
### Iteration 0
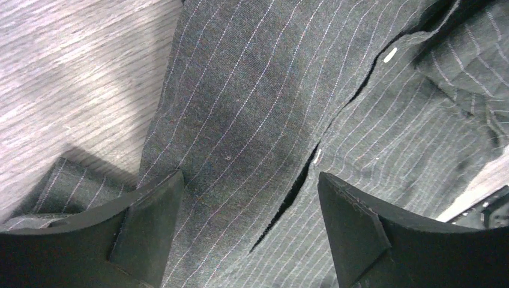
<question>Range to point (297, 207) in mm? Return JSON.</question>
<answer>{"estimate_mm": 226}</answer>
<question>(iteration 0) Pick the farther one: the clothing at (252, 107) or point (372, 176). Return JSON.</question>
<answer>{"estimate": "point (372, 176)"}</answer>

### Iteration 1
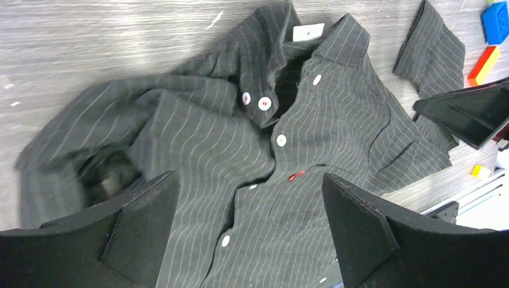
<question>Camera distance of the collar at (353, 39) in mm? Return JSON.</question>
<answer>{"estimate_mm": 283}</answer>
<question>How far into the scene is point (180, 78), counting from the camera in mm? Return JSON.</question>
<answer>{"estimate_mm": 243}</answer>

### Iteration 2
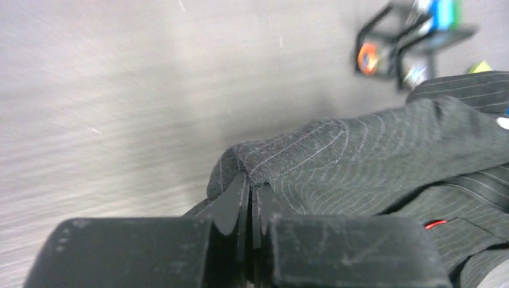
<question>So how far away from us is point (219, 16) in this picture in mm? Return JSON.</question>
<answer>{"estimate_mm": 379}</answer>
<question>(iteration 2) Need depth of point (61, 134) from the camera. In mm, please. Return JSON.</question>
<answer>{"estimate_mm": 325}</answer>
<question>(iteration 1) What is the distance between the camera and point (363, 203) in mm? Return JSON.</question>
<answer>{"estimate_mm": 94}</answer>
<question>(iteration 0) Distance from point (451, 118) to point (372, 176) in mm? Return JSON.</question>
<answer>{"estimate_mm": 95}</answer>
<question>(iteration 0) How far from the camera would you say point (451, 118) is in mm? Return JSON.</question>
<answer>{"estimate_mm": 242}</answer>
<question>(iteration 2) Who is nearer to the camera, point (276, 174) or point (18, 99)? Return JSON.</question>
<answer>{"estimate": "point (276, 174)"}</answer>
